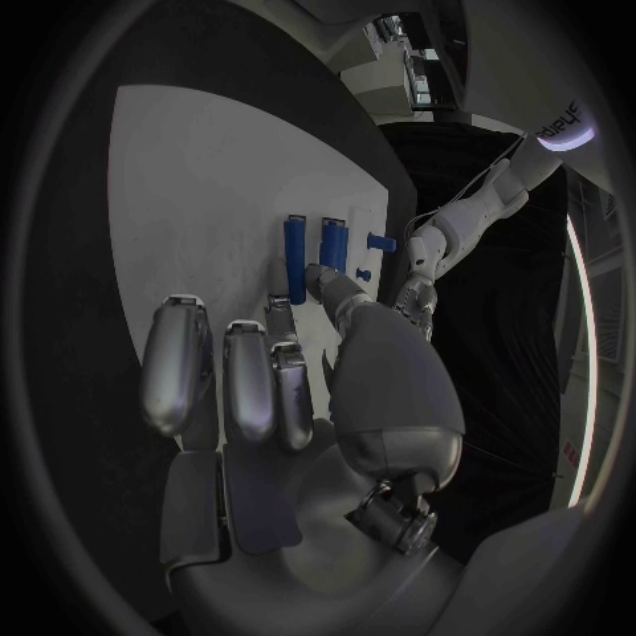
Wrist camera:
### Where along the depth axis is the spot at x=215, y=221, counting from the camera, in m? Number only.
0.097

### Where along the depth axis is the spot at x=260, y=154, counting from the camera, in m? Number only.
0.107

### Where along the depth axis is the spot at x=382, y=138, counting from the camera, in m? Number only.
0.251

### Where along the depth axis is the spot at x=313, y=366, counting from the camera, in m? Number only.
0.219

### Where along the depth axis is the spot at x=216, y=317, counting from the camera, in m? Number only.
0.113

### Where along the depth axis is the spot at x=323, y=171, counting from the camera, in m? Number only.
0.159

